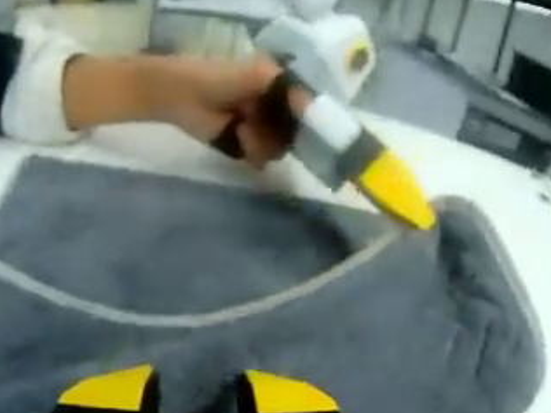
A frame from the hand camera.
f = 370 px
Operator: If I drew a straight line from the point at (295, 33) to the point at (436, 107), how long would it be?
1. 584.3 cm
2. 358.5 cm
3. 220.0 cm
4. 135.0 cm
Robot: 3
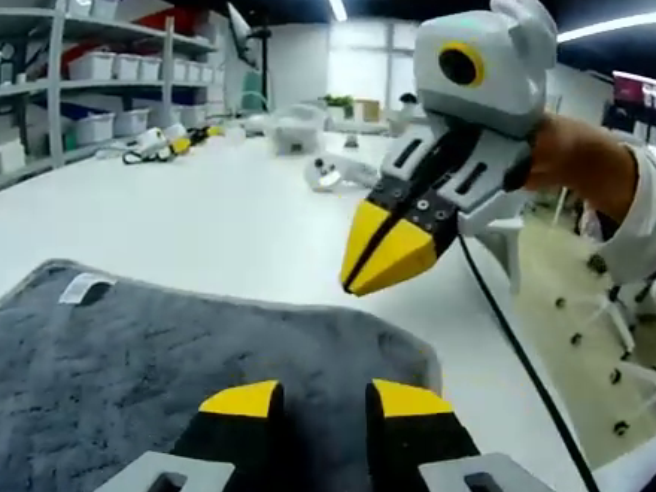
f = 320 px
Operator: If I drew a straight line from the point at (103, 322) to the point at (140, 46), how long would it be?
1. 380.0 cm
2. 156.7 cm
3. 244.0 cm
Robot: 1
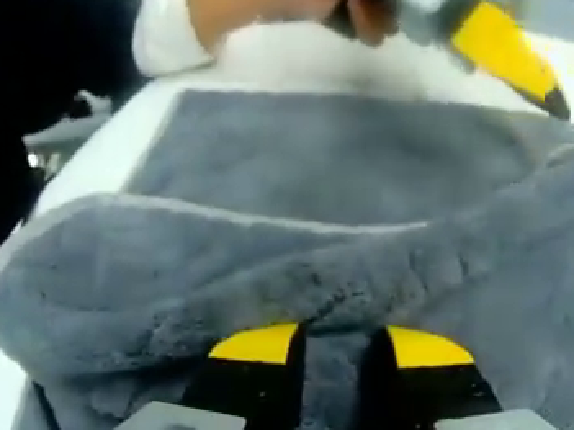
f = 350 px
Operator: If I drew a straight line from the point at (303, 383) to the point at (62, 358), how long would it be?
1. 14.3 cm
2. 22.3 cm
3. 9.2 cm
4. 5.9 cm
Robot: 3
